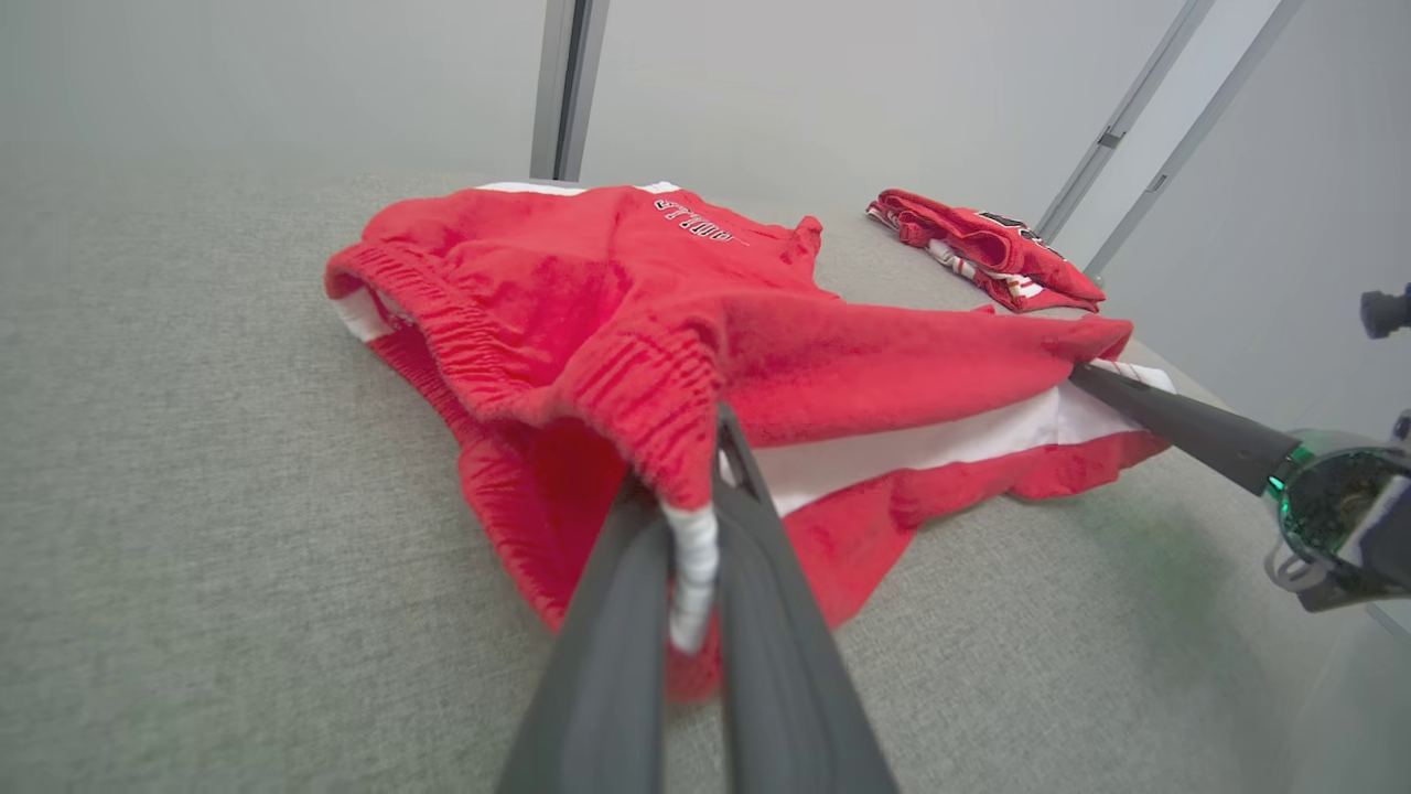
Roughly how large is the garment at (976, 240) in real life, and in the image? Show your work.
True span ≈ 20.9 cm
Opposite edges: (896, 190), (1084, 308)
Span in pixels = √((1084 - 896)² + (308 - 190)²) = 222 px
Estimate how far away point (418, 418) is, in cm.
18.3
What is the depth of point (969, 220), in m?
0.47
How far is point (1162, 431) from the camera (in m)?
0.23
